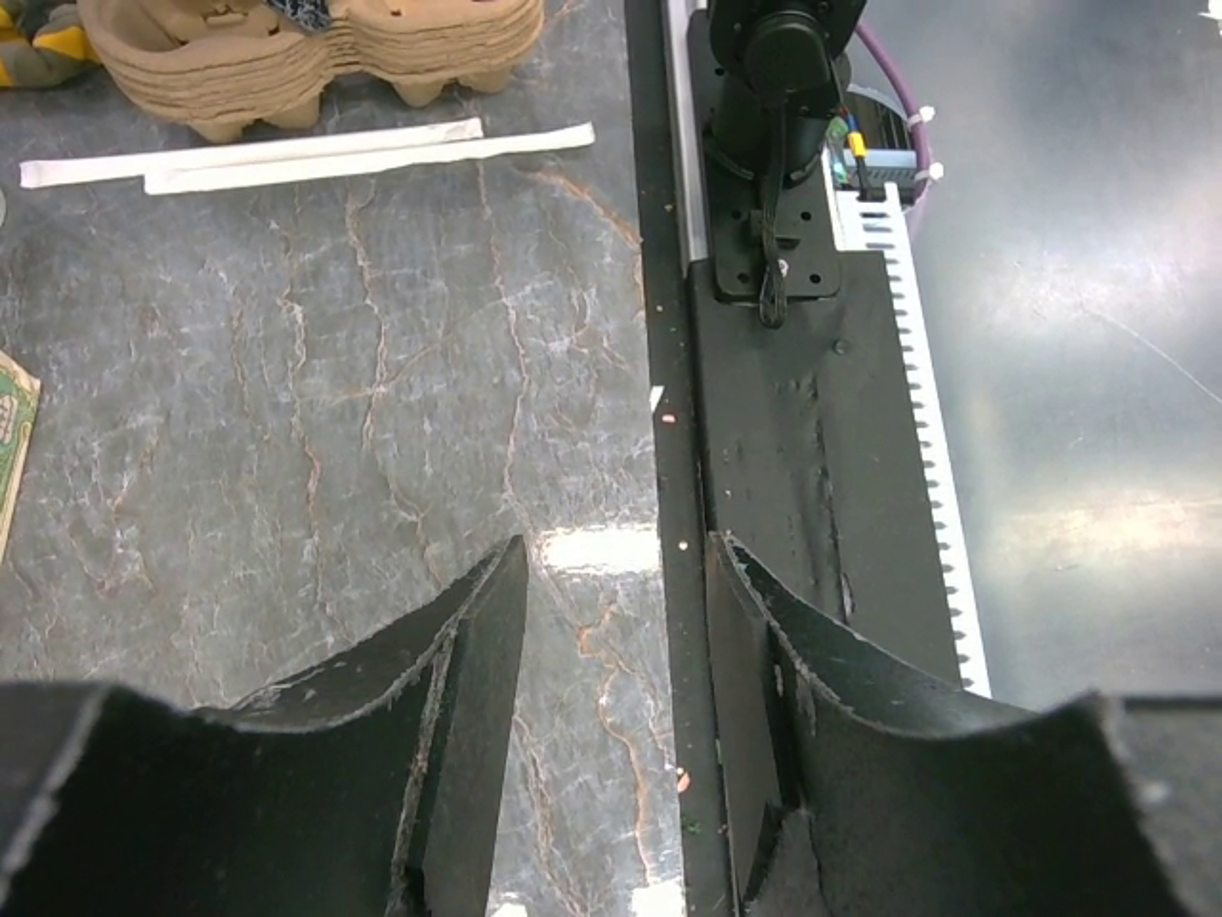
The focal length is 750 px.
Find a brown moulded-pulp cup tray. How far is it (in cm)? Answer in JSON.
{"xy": [210, 65], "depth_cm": 33.6}
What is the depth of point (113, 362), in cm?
36.4
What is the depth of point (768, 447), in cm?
38.2
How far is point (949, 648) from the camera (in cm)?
35.9
